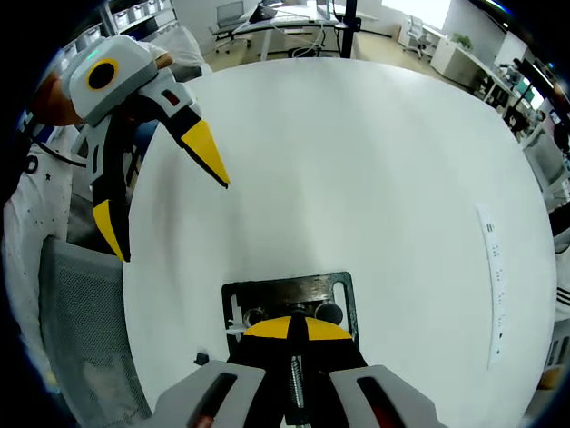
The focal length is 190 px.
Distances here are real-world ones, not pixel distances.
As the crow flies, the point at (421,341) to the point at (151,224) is 40.0 cm.
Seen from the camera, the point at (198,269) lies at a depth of 20.7 cm.
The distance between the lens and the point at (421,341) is 15.1 cm.
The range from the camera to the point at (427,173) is 23.3 cm.
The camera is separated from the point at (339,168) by 24.2 cm.
